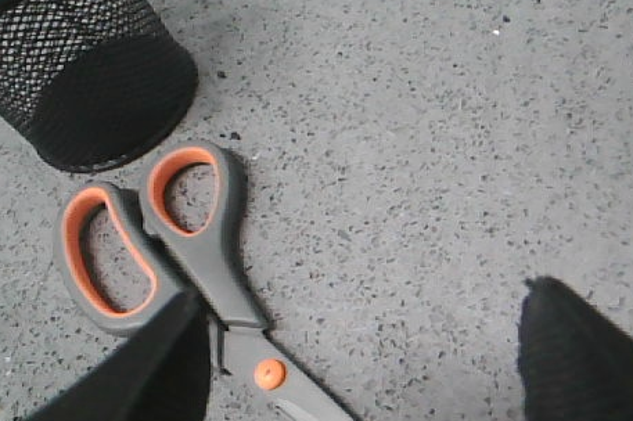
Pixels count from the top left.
The arm's lateral step to align the jaws with the scissors handle seen at column 97, row 195 is eleven centimetres to the left.
Moving straight along its axis, the tool tip reaches the level of the scissors handle seen at column 97, row 195 after sixteen centimetres.
